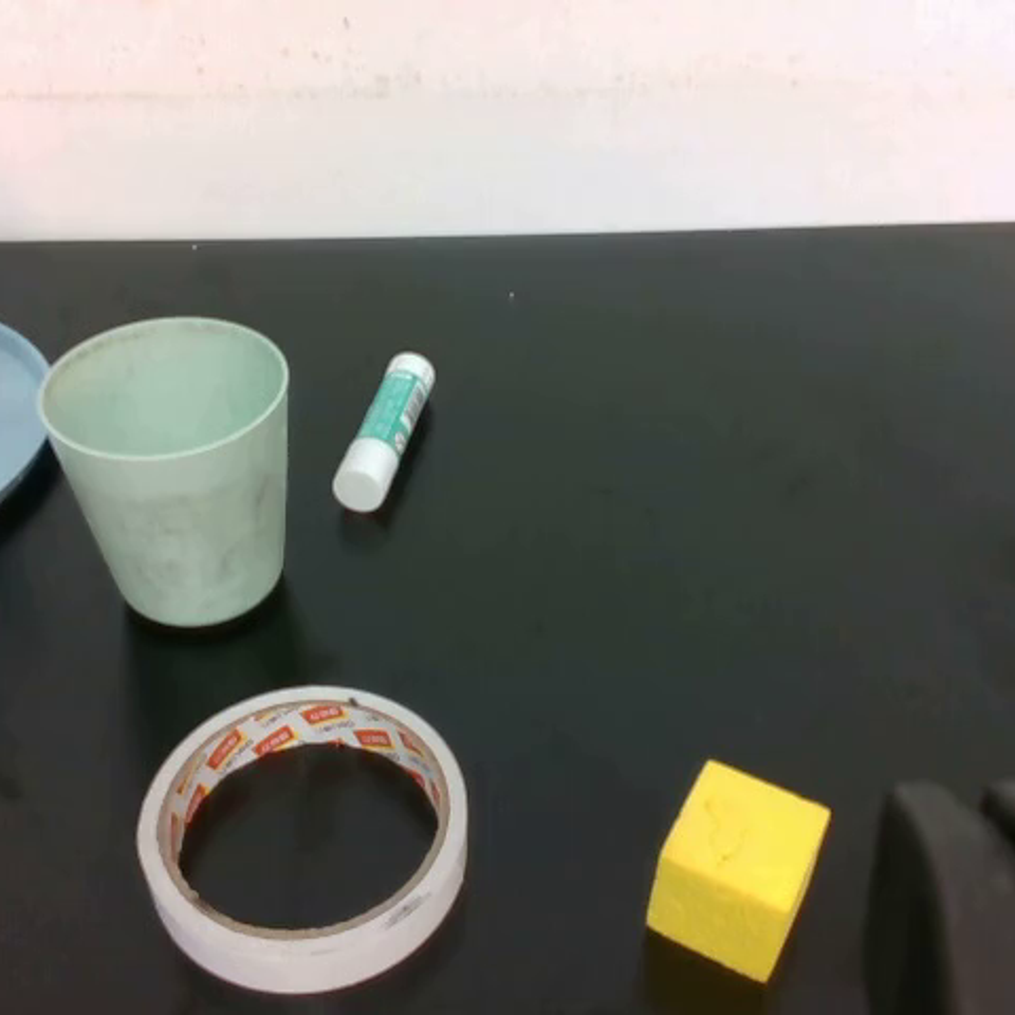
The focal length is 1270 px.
- More than 2 centimeters wide: is that true of the yellow cube?
- Yes
